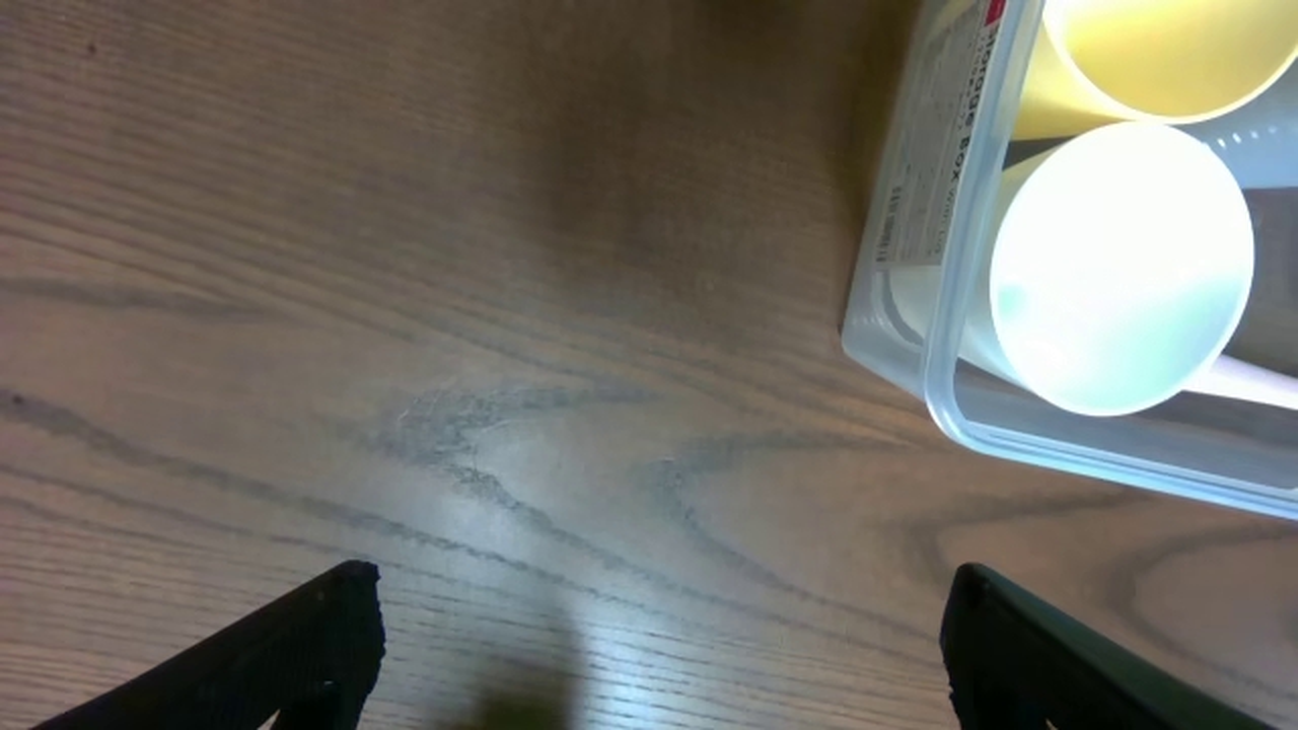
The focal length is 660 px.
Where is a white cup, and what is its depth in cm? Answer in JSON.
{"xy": [1116, 276], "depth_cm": 18.4}
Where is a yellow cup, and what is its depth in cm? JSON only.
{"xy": [1165, 61], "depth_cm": 19.4}
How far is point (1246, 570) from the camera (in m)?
0.298
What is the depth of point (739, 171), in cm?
24.9
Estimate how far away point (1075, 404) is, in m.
0.177
